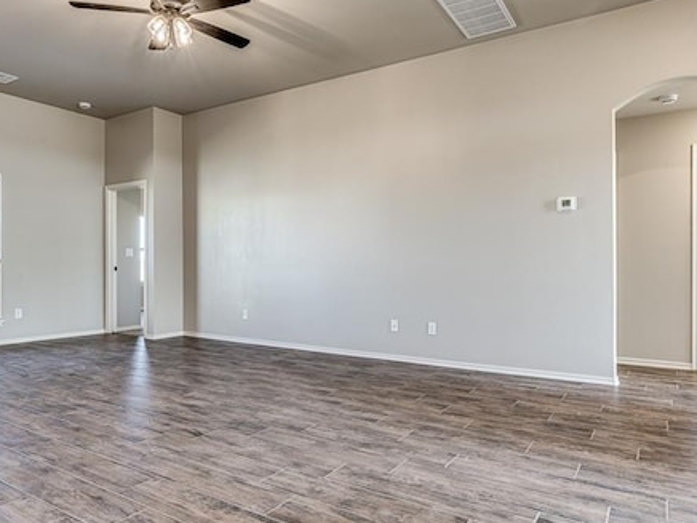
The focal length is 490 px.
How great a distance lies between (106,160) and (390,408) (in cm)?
578

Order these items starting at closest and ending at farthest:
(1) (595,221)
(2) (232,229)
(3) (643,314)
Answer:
(1) (595,221) → (3) (643,314) → (2) (232,229)

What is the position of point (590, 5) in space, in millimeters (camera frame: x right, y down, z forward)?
(1913, -2017, 3887)

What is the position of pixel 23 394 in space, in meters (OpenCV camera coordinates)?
(-2.53, 1.03, 3.77)

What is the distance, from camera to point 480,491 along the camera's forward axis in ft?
7.06

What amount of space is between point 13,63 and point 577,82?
5409 millimetres

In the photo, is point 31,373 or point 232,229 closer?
point 31,373

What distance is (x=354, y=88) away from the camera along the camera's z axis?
17.6 ft

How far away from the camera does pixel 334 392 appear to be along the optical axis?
3841 mm

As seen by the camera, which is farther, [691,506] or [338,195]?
[338,195]

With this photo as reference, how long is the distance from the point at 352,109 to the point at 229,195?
6.79 ft

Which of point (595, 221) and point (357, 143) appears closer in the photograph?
point (595, 221)

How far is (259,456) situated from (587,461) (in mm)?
1706

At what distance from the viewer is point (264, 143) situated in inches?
239

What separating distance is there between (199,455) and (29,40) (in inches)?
163

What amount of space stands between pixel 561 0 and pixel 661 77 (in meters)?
0.97

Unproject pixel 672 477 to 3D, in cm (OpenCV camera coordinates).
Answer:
(154, 103, 228)

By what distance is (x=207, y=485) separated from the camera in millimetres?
2227

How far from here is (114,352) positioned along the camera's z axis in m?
5.55

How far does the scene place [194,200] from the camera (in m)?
6.76

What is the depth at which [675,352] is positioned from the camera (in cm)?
487

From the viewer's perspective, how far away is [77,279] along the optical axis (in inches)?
265

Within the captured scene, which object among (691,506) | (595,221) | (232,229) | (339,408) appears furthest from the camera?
(232,229)
